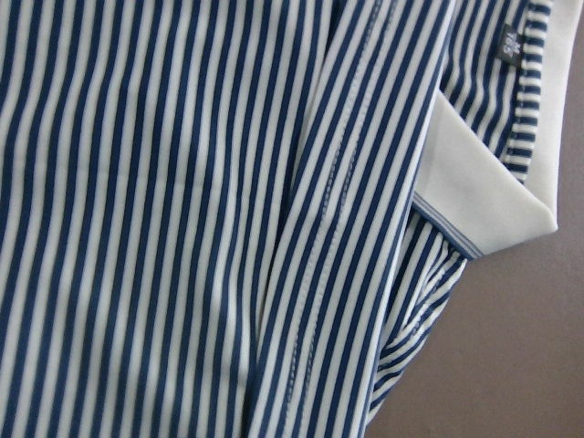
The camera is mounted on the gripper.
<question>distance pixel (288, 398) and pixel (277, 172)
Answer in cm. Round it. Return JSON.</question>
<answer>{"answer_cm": 8}</answer>
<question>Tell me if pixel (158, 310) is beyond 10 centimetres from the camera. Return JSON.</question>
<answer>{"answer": true}</answer>
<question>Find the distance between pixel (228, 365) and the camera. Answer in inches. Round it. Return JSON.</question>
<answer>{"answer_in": 6}</answer>
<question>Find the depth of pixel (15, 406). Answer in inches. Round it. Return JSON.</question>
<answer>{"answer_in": 5}</answer>
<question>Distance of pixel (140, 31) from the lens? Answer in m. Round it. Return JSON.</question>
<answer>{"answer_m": 0.14}</answer>
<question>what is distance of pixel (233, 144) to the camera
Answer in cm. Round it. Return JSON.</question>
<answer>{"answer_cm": 15}</answer>
